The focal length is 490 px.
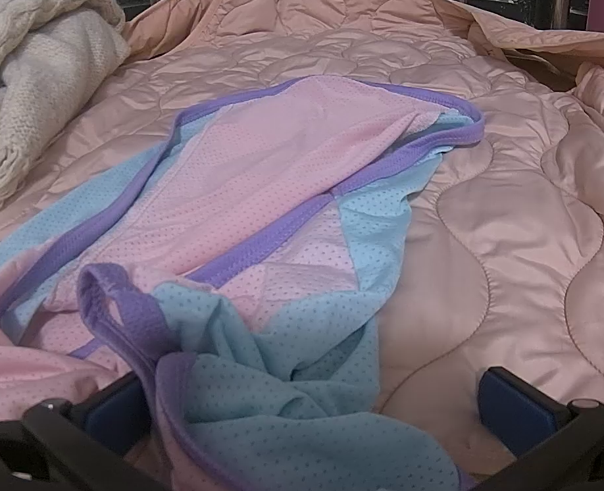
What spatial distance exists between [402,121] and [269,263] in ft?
0.433

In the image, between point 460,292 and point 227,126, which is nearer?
point 460,292

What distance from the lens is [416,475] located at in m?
0.106

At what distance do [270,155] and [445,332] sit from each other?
0.523 ft

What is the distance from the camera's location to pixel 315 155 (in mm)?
247

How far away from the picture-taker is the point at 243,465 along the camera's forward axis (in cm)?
10.3

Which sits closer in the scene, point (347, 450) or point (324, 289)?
point (347, 450)

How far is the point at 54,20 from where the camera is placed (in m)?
0.364

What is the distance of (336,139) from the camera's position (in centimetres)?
26.4

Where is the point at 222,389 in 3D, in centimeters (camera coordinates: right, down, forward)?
(-2.0, 3.5, 11.6)

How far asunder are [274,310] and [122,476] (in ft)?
0.319

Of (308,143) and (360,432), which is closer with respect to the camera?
(360,432)

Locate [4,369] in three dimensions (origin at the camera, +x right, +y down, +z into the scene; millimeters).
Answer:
(-92, 37, 128)

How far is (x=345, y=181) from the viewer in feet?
0.761

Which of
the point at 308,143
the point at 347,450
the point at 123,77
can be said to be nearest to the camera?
the point at 347,450

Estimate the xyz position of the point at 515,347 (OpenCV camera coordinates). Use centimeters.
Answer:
(7.6, 3.6, 16.1)

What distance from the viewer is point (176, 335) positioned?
0.120 metres

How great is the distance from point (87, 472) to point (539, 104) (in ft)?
1.216

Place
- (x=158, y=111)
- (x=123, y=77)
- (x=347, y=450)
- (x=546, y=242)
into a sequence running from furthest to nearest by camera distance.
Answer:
(x=123, y=77) > (x=158, y=111) > (x=546, y=242) > (x=347, y=450)

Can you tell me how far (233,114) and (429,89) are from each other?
5.79 inches

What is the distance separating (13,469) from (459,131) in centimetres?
27.1

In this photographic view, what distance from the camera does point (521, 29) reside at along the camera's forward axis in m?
0.423

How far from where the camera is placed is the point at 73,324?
15.6cm
